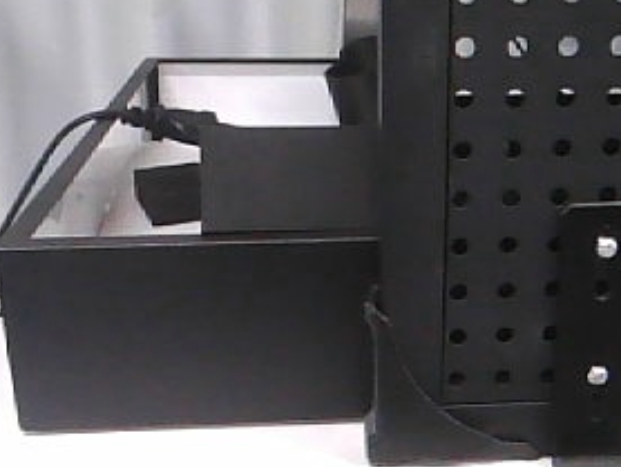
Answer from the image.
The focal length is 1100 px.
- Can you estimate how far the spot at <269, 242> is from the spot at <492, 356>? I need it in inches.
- It's about 3.4 inches.
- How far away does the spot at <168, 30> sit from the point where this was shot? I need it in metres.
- It's 1.073 metres away.
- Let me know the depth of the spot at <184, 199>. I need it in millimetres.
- 571 millimetres from the camera.
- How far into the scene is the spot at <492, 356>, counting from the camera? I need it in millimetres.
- About 367 millimetres.
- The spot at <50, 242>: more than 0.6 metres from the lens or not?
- No.
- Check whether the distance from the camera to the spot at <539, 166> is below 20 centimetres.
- No.
